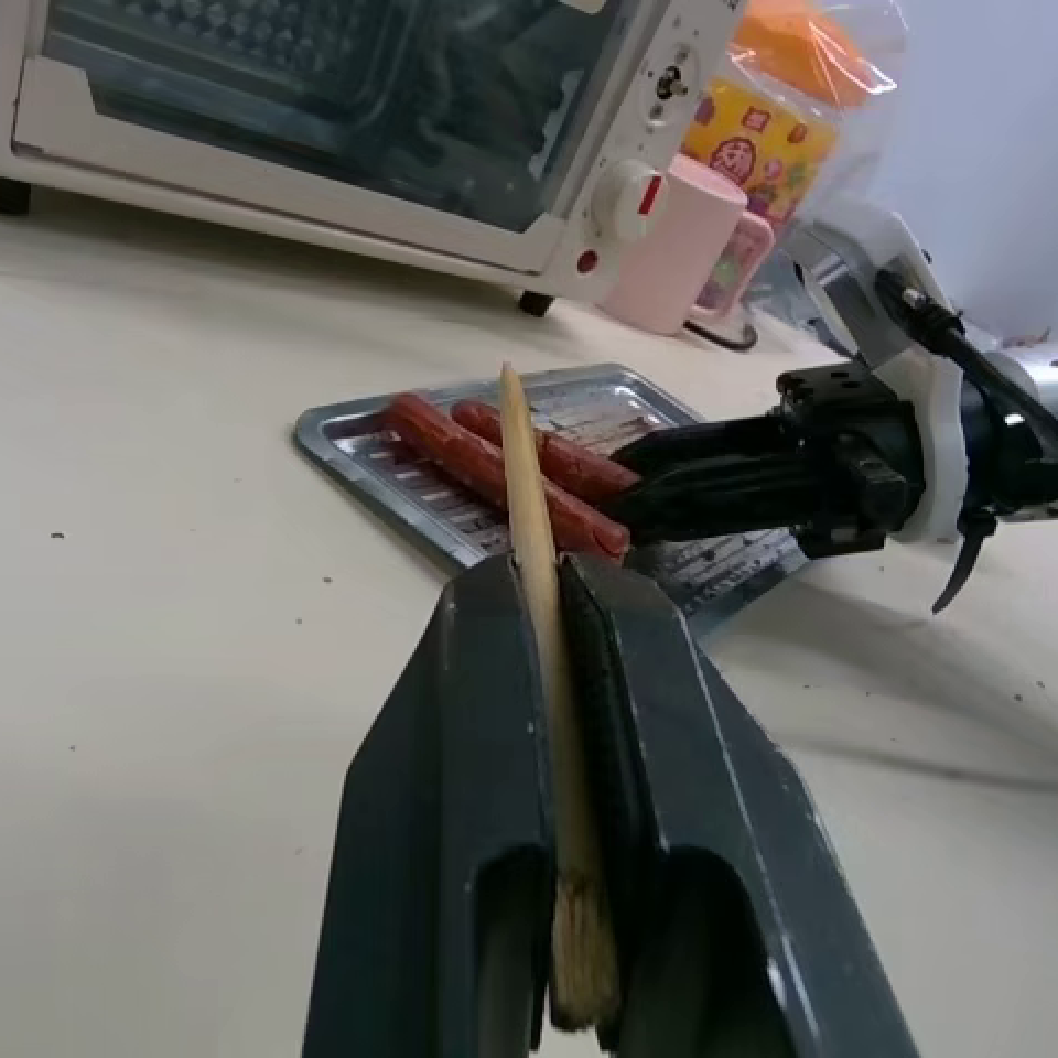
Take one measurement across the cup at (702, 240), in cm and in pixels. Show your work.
Actual size ~ 10.4 cm
Endpoints: (654, 330), (733, 185)
Apparent size = sqrt((733 - 654)**2 + (330 - 185)**2) = 165 px
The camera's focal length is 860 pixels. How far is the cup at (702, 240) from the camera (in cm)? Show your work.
Depth = focal length * actual size / apparent size = 860 * 10.4 / 165 = 54.2 cm
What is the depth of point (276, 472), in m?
0.25
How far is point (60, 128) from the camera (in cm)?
30.0
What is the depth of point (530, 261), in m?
0.43
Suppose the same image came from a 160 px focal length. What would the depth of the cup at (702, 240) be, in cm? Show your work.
Depth = focal length * actual size / apparent size = 160 * 10.4 / 165 = 10.1 cm
